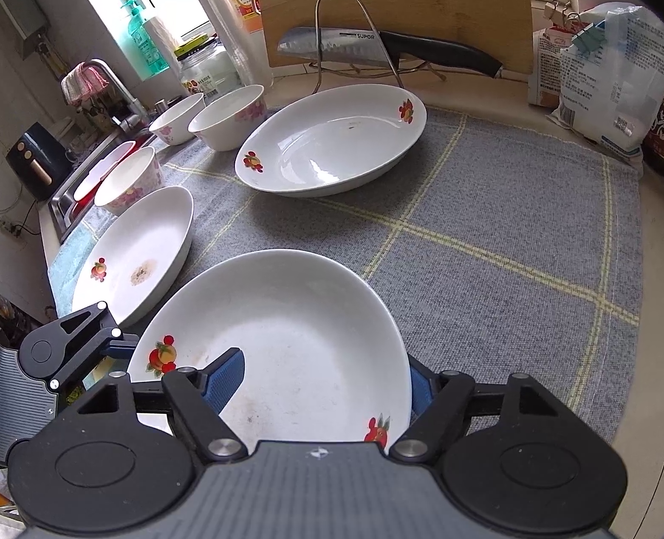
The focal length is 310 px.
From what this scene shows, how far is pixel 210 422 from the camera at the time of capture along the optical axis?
62 mm

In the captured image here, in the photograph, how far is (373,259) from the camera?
0.678 ft

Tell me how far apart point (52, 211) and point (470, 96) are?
42.63 inches

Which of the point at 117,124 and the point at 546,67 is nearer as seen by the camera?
the point at 546,67

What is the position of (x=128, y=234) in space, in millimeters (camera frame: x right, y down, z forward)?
(-240, -45, 317)

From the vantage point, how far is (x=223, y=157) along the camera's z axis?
36.9 cm

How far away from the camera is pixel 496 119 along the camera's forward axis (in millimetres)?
259

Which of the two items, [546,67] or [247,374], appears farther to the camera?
[546,67]

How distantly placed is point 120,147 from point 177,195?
0.598 meters

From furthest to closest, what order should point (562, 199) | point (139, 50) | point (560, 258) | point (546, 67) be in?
point (139, 50) → point (546, 67) → point (562, 199) → point (560, 258)

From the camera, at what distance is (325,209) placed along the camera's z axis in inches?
9.82

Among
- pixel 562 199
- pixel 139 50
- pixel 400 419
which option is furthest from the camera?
pixel 139 50

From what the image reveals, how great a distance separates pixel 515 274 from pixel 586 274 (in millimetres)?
51

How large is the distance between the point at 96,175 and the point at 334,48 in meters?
0.714

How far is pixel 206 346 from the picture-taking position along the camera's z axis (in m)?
0.199

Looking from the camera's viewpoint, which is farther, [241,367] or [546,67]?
[546,67]

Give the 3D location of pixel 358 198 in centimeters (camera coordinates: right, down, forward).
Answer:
(2.1, -5.6, 24.6)

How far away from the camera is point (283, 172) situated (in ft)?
0.956

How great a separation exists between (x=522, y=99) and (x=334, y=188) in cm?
25.9

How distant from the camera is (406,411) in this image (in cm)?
10.5

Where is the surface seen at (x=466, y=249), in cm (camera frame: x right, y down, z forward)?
(8.6, -1.3, 18.9)

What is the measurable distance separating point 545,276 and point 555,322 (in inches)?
1.22

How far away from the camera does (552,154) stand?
211mm
